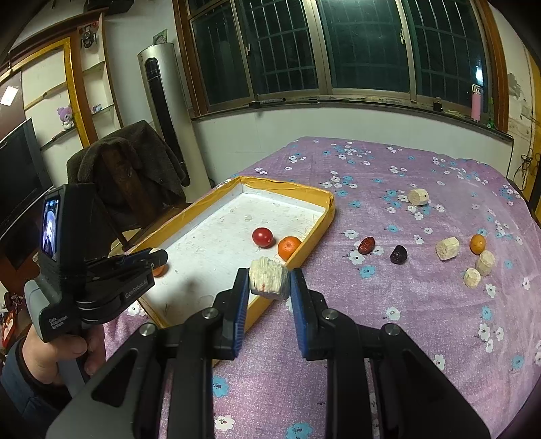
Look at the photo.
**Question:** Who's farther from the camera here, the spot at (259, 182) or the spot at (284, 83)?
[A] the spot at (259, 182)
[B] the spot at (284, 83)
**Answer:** [B] the spot at (284, 83)

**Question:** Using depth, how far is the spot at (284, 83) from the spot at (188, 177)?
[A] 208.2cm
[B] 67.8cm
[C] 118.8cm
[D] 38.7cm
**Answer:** [C] 118.8cm

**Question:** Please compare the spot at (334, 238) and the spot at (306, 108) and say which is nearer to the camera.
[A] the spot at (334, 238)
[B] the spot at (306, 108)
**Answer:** [A] the spot at (334, 238)

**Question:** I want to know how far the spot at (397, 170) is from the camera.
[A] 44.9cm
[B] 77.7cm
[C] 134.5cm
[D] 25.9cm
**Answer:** [A] 44.9cm

